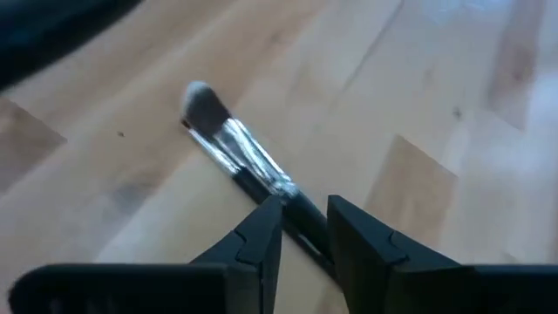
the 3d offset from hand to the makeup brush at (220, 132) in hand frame Left 4.1cm, up 2.0cm, forward 4.0cm.
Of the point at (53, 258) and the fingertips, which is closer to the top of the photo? The fingertips.
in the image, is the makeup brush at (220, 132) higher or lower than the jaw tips Higher.
